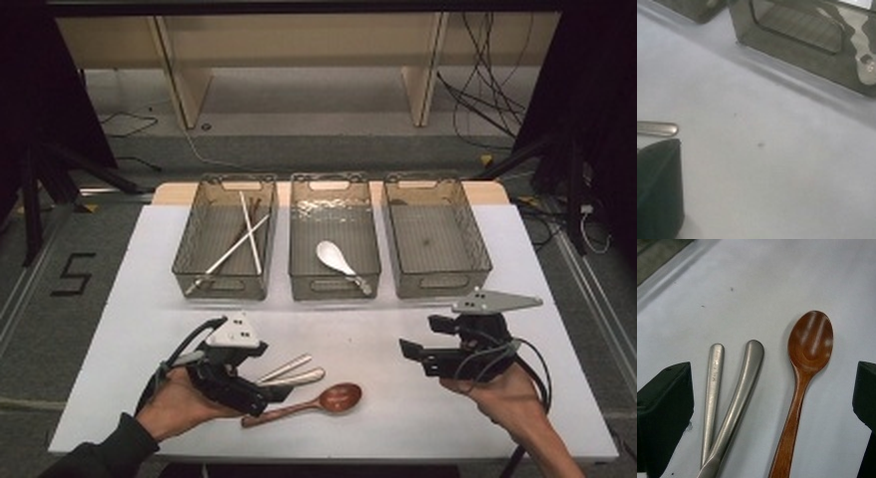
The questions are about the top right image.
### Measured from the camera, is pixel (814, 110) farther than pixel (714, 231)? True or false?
True.

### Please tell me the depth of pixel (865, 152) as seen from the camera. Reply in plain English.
It's roughly 24.1 centimeters from the lens.

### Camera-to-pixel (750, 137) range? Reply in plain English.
About 26.4 centimeters.

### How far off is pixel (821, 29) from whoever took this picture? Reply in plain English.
Roughly 31.9 centimeters from the viewpoint.

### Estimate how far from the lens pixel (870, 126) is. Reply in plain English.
It's roughly 25.3 centimeters from the lens.

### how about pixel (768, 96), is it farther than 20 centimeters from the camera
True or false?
True.

